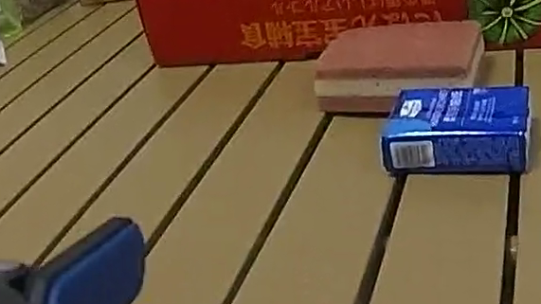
What size is the tissue pack at pixel (440, 129) along its longest edge? Use mm. Approx. 74 mm.
